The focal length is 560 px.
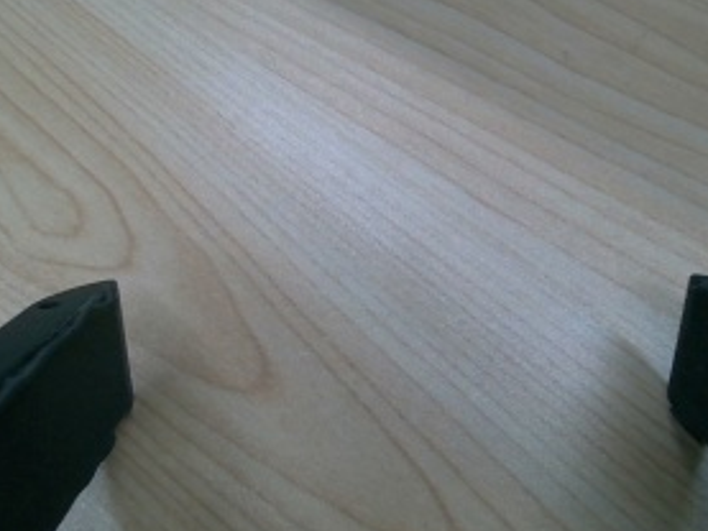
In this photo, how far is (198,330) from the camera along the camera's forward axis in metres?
0.103

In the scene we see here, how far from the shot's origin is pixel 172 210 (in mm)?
113

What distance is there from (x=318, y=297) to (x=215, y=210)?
1.12 inches

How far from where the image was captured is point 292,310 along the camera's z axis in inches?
4.12

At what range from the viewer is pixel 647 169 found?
0.120 m

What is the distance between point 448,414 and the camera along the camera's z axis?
0.097 m

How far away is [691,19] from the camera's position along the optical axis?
141mm

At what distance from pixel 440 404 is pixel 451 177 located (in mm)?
48

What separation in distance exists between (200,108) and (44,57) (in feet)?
0.139

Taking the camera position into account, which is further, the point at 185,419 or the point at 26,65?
the point at 26,65

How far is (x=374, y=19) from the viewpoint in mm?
138

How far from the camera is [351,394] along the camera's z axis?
3.87 inches

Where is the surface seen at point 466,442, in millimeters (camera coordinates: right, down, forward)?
(19, 30, 95)

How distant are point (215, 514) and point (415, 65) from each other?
4.10 inches

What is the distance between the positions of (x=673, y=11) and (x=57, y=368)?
6.32 inches

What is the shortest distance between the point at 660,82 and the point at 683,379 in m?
0.080

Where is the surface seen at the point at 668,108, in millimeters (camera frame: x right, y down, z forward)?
(73, -36, 128)

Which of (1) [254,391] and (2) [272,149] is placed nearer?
(1) [254,391]

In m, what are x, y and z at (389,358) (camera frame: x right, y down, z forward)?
(0.006, 0.017, 0.101)

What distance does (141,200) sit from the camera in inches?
4.49
